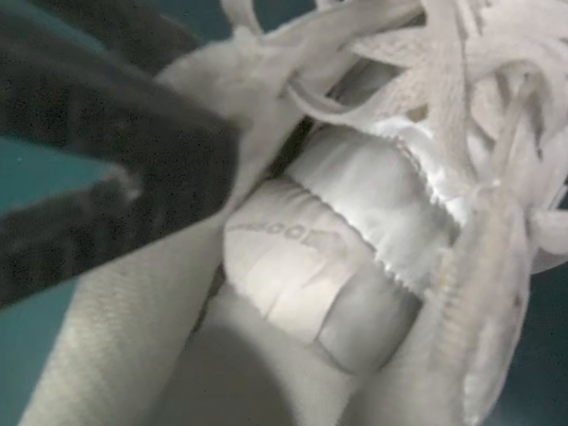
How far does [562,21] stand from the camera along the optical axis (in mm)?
95

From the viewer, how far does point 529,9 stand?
93mm

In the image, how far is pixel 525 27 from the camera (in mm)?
89

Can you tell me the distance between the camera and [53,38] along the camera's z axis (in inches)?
2.27

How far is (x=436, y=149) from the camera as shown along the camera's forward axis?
0.082m

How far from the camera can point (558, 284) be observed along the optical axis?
15.9 centimetres

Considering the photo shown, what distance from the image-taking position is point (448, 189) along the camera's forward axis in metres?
0.083

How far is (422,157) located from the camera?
84 millimetres

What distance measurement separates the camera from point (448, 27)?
0.079 meters
